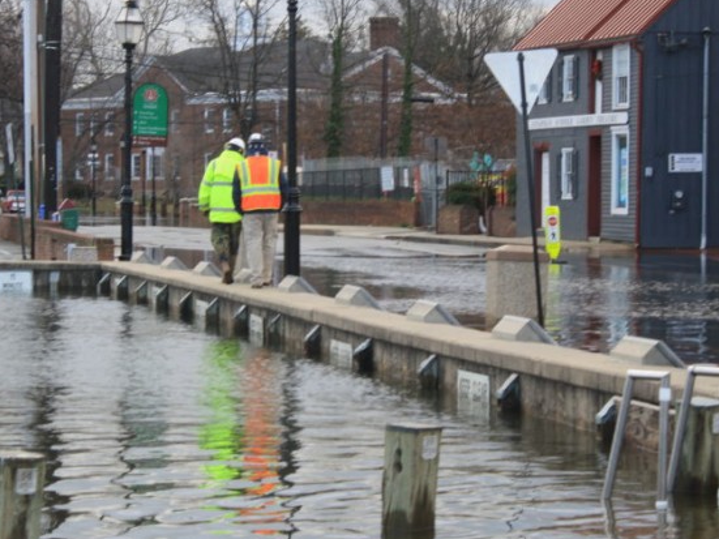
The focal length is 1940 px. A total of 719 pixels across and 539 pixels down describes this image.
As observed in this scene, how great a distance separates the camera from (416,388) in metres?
16.5

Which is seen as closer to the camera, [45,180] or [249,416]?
[249,416]

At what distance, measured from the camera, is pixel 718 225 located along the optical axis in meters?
48.2

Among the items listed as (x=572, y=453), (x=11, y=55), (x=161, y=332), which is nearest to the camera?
(x=572, y=453)

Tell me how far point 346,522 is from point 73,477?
2190 mm

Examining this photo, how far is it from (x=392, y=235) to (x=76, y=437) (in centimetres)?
4507

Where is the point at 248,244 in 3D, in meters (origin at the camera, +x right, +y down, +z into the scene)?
(-1.36, -0.30, 23.83)

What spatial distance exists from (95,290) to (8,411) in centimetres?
1781

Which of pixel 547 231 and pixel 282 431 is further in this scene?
pixel 547 231

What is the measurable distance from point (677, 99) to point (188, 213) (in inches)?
1338

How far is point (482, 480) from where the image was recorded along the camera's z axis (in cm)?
1135

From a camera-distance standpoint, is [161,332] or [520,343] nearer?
[520,343]

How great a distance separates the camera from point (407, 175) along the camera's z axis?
6731 centimetres

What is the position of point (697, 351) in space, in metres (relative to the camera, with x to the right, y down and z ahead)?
(3.12, 0.76, 17.99)

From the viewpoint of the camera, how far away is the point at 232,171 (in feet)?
80.0

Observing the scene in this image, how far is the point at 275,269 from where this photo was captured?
3460cm

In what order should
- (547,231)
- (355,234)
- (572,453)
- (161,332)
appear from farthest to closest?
(355,234)
(547,231)
(161,332)
(572,453)

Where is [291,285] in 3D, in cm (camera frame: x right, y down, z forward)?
(-82, 19, 2342)

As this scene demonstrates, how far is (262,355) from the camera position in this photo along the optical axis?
19.7 metres

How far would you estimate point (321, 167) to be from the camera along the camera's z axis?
75.3 metres

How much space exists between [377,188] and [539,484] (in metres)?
58.3

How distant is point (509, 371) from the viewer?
583 inches

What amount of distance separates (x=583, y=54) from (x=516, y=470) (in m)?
41.5
